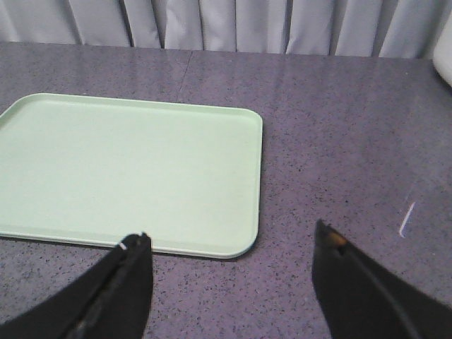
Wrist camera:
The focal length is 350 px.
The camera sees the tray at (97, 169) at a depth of 0.44 meters.
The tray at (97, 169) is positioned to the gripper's left.
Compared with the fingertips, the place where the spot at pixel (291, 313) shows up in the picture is lower.
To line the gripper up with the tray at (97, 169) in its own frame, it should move 0.16 meters to the left and 0.09 meters down.
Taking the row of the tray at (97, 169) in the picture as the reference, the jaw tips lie below it.
